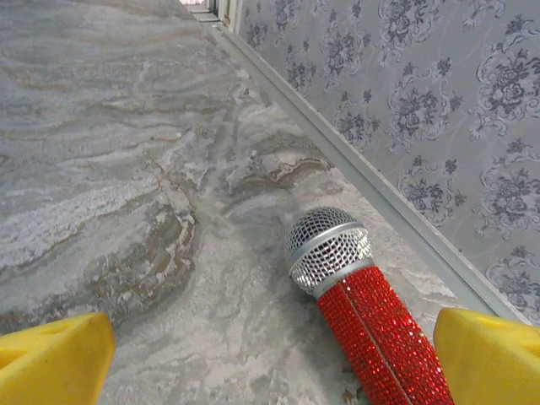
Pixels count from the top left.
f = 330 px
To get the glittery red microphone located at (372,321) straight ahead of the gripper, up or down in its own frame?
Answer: down
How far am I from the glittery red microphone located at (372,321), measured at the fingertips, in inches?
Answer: 3.2
